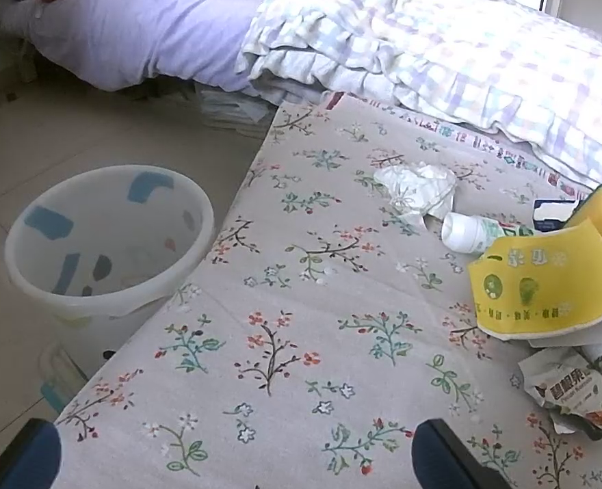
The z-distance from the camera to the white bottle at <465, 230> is 329 mm.
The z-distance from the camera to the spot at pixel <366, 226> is 356 mm.
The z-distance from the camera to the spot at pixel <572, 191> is 485 mm.
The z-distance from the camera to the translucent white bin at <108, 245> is 438 mm.
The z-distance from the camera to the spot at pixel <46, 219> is 359 mm.
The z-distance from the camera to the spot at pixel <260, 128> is 1096 mm.
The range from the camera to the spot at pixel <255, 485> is 185 mm.
